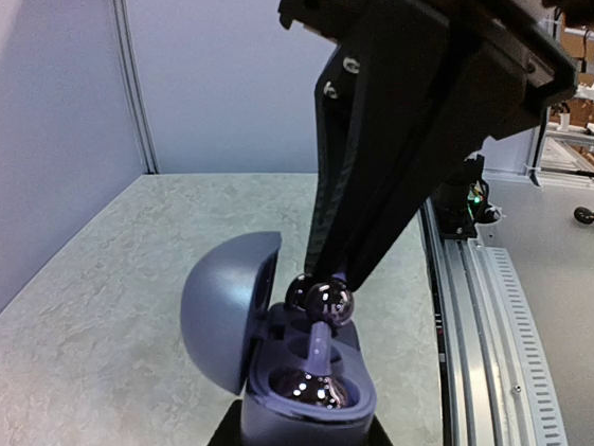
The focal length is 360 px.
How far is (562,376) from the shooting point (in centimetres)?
32.4

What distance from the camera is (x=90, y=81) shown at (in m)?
0.713

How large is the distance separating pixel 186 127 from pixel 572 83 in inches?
36.61

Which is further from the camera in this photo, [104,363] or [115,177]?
[115,177]

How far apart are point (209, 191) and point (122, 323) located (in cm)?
40.6

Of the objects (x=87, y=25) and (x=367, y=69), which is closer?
(x=367, y=69)

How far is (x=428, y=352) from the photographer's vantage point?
39.3 cm

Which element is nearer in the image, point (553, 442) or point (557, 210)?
point (553, 442)

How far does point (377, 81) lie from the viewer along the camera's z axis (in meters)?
0.080

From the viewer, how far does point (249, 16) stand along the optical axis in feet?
2.380

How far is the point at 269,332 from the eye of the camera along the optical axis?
3.27 inches

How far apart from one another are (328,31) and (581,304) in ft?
1.775

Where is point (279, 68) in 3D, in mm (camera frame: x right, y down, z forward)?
(-42, -357, 782)

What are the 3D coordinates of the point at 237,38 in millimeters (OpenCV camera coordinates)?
(-138, -430, 760)

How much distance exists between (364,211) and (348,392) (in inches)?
1.77

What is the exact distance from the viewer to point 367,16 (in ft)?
0.251

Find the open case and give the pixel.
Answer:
(227, 320)

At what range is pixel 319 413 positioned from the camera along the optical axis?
58 millimetres
